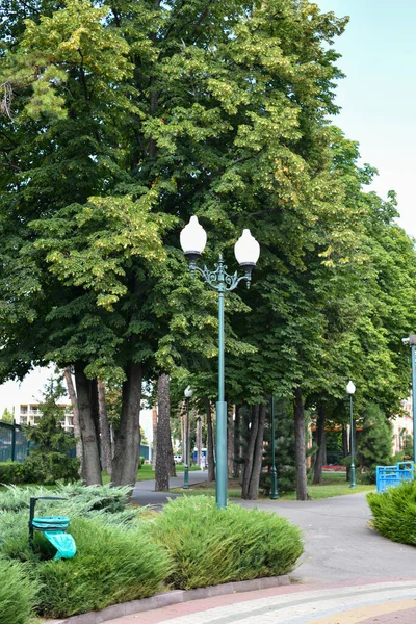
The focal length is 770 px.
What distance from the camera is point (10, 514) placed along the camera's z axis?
939cm

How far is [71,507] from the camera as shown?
32.8ft

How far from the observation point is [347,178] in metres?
33.2

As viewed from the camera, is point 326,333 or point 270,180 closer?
point 270,180

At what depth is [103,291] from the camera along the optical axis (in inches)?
672

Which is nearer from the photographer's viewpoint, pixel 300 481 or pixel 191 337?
pixel 191 337

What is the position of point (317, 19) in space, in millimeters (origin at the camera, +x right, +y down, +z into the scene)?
(3045, -8126, 21297)

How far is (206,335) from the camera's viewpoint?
61.8ft

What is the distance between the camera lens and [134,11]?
65.7 ft

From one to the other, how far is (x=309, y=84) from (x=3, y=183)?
895 centimetres

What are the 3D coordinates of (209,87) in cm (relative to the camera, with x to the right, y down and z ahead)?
(4, -544, 1862)

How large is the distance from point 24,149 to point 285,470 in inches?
640

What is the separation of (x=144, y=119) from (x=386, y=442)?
903 inches

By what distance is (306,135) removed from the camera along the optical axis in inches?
854

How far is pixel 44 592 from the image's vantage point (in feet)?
25.1

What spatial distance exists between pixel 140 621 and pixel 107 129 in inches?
552

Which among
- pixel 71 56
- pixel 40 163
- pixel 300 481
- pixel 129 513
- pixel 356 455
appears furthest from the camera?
pixel 356 455

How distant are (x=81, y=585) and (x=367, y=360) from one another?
1121 inches

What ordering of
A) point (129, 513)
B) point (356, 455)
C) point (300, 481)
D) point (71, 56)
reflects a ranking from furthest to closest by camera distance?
1. point (356, 455)
2. point (300, 481)
3. point (71, 56)
4. point (129, 513)

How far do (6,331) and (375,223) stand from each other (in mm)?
23838

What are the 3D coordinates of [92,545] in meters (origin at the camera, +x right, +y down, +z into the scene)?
(-1.24, 2.49, 8.19)

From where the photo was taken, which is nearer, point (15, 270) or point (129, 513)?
point (129, 513)

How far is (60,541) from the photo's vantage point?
7.87m
